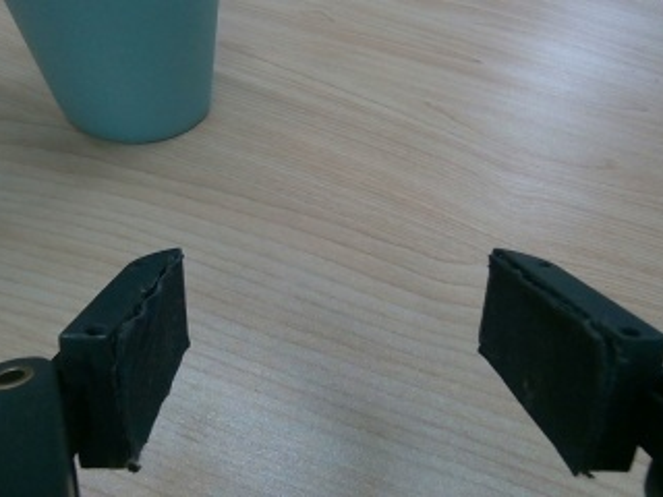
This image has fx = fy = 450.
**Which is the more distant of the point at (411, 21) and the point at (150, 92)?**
the point at (411, 21)

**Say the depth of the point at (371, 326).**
15.8 cm

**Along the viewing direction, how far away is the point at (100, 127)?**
18.2 cm

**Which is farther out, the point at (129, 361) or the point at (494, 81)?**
the point at (494, 81)

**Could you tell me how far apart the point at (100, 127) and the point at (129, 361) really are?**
15.0 cm

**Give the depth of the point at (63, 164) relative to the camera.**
17.5 cm

